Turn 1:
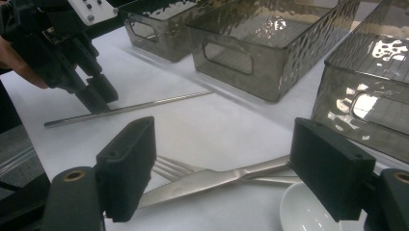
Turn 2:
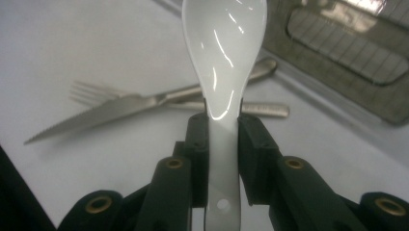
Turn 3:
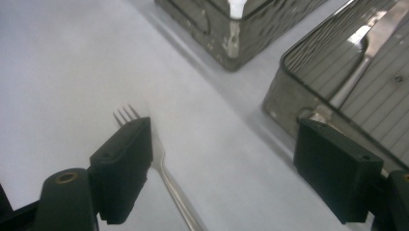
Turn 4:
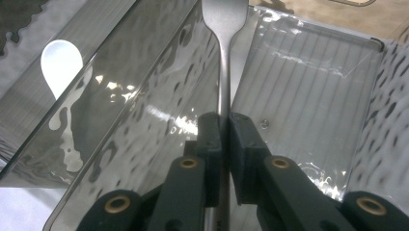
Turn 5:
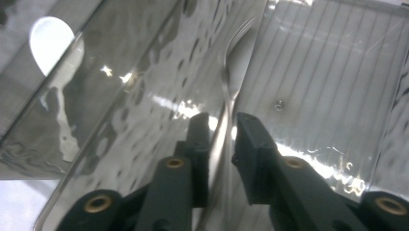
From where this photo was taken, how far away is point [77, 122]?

14.1cm

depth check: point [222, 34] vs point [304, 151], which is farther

point [222, 34]

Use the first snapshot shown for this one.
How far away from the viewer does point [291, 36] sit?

39.3cm

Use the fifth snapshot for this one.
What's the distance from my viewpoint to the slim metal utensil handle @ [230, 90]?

17.5cm

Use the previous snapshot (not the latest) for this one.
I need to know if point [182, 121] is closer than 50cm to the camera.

yes

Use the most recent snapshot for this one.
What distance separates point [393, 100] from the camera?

15.6cm

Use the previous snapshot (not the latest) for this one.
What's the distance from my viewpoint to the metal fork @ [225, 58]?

9.0cm

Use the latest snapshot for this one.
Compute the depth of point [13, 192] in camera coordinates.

17.7cm

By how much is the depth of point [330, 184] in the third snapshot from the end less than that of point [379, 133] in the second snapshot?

9.0cm

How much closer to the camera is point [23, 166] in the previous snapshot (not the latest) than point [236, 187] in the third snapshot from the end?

6.5cm

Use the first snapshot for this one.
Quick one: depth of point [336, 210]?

7.4cm

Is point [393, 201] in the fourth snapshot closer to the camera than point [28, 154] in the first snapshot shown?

yes

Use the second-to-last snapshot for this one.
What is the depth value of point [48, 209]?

18.2cm

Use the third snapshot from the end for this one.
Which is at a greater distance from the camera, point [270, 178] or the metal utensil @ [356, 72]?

the metal utensil @ [356, 72]

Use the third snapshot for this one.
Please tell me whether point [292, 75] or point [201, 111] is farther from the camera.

point [201, 111]

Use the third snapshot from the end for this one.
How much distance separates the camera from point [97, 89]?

23.1cm

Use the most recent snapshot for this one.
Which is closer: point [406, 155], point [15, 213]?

point [406, 155]

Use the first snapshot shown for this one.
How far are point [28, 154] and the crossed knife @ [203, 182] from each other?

132.0cm

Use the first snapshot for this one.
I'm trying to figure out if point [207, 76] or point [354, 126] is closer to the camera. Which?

point [354, 126]

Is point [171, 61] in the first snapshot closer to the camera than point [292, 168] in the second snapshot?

no

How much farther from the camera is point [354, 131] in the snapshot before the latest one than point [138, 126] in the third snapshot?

8.9cm

